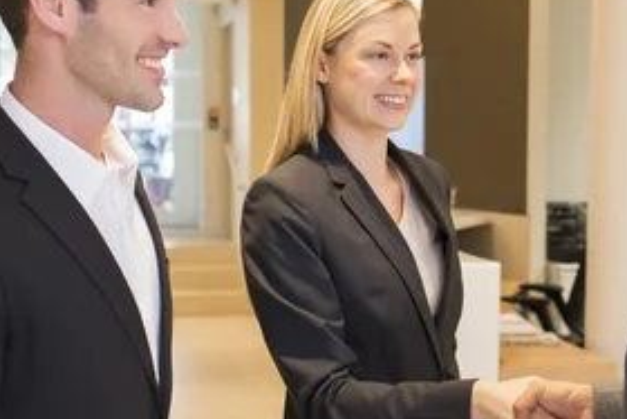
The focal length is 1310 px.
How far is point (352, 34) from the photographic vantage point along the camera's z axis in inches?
94.2

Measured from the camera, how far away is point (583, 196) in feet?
32.2

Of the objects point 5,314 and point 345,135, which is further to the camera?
point 345,135

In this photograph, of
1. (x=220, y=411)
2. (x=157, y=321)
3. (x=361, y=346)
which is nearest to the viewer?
(x=157, y=321)

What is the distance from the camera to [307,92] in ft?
7.90

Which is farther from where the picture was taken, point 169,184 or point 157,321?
point 169,184

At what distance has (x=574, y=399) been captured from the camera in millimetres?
2095

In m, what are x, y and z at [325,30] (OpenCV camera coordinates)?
(0.02, -0.33, 2.41)

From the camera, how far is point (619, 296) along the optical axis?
18.9 feet

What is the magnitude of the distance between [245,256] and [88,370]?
0.72 m

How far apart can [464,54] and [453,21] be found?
11.7 inches

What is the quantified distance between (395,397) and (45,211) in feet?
2.46

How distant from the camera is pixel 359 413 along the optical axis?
6.92 feet

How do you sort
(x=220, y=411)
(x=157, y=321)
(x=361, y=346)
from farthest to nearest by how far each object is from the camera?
1. (x=220, y=411)
2. (x=361, y=346)
3. (x=157, y=321)

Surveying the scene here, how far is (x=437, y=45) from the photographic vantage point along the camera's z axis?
406 inches

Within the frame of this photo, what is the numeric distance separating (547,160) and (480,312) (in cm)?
524

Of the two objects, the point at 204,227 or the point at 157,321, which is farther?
the point at 204,227

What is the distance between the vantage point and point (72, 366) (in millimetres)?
1575

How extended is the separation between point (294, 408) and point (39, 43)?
32.5 inches

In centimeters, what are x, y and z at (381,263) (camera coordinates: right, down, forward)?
(12, 9, 223)

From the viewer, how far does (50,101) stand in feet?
5.60

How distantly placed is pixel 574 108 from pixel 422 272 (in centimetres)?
759

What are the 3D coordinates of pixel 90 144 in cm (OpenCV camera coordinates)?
(-29, -8, 177)
